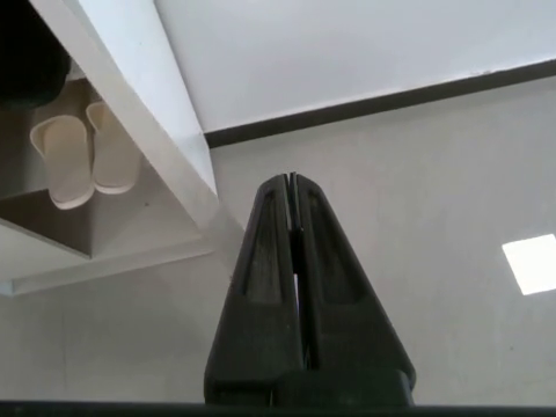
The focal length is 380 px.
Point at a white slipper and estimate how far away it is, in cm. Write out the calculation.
Pixel: (59, 138)
Edge pixels: (46, 168), (89, 153)
Apparent span = √((89 − 46)² + (168 − 153)²) = 46 px
Real span ≈ 7.4 cm
Distance = focal length × real span / apparent span = 380 × 7.4 / 46 = 61.1 cm
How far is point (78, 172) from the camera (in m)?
0.618
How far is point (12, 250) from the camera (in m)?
0.682
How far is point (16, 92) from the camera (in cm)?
39.0
